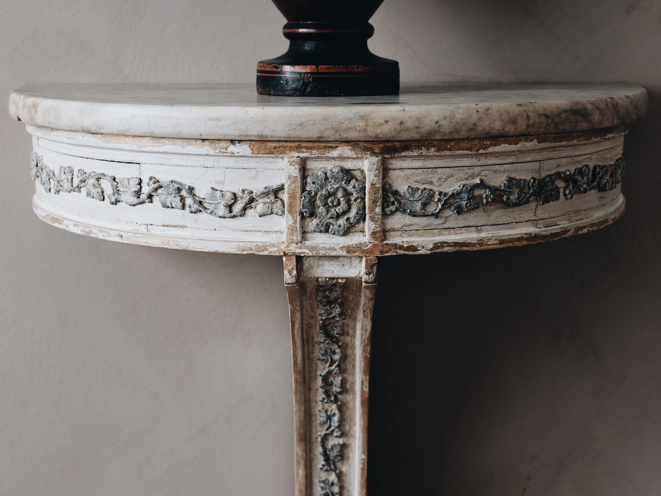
- How long is the dark wooden urn base at <327, 63>, as best you can tell?
- 0.153 metres
